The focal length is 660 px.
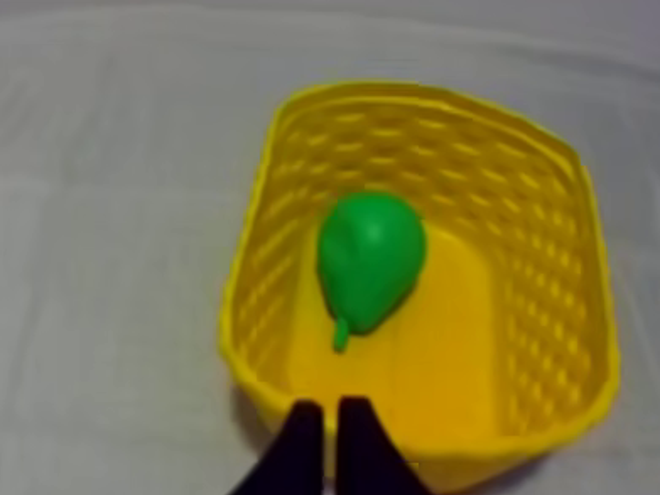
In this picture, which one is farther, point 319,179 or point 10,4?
point 10,4

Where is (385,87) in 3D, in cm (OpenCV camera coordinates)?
(3.1, -9.1, 36.2)

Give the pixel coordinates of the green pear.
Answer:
[370, 254]

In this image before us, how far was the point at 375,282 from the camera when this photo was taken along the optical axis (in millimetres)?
356

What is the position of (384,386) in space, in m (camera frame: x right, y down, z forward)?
(0.030, 0.077, 0.361)

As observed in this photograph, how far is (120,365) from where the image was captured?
34.6cm

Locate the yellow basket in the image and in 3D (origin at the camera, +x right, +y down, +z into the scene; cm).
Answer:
(551, 294), at (12.4, 2.6, 35.3)

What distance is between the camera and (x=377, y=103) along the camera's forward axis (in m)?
0.371

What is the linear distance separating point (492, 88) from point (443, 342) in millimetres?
262

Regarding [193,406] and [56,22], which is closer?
[193,406]

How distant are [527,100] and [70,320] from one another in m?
0.407

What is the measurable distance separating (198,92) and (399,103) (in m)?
0.187

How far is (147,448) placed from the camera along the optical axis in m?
0.320

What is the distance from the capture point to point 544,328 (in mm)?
349

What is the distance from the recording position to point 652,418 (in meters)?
0.370

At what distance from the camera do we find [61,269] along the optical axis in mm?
378

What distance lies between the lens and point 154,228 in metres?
0.407

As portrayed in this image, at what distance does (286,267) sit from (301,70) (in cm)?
21.7

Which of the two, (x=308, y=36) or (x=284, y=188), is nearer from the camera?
(x=284, y=188)
